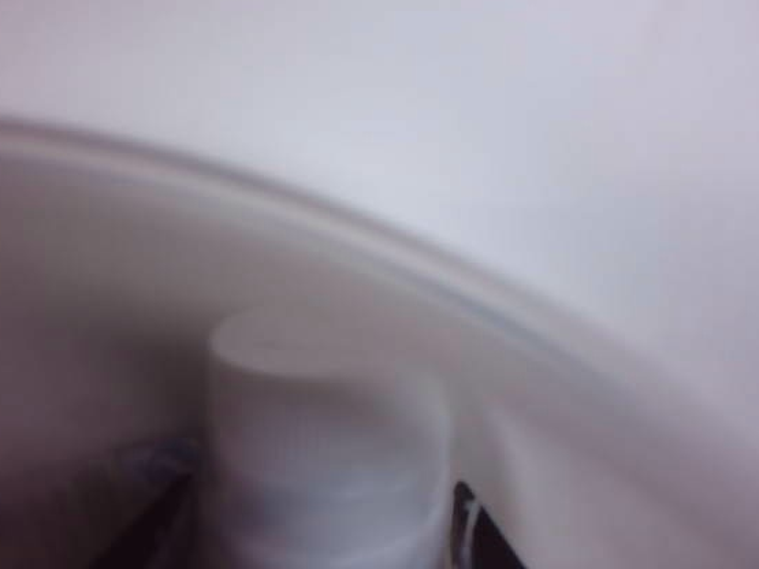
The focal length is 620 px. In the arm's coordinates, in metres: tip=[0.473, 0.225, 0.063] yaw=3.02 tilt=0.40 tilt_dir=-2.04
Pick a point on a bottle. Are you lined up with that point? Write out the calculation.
Bottle: pixel (327, 417)
Going straight down, the gripper lands at: (321, 454)
Offset right in the image ≈ 0.001 m
Offset up in the image ≈ 0.005 m
Image right, in the arm's axes = (cos(yaw), sin(yaw)) = (cos(3.02), sin(3.02)) = (-0.993, 0.121)
Image up, in the arm's axes = (-sin(yaw), cos(yaw)) = (-0.121, -0.993)
Move = offset right × image right + offset up × image up = 0.001 × (-0.993, 0.121) + 0.005 × (-0.121, -0.993) = (-0.002, -0.005) m
Target = tip + move = (0.473, 0.225) + (-0.002, -0.005) = (0.471, 0.220) m
Distance to move = √((-0.002)² + (-0.005)²) = 0.005 m
Lined up (within 0.02 m)? 0.005 < 0.02, so yes
